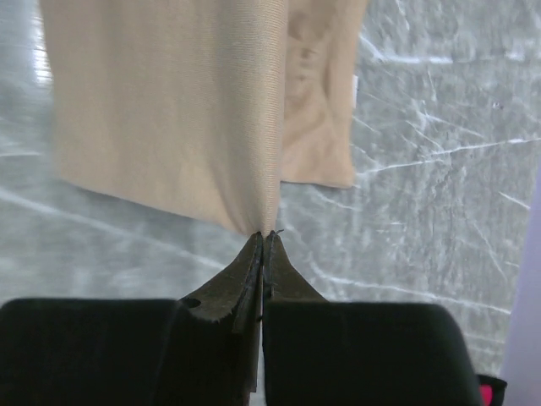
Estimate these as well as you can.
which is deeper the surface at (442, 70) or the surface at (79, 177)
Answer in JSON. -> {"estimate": "surface at (442, 70)"}
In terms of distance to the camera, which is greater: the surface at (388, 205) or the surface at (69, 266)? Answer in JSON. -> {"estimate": "surface at (388, 205)"}
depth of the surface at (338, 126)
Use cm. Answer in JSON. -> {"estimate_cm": 32.7}
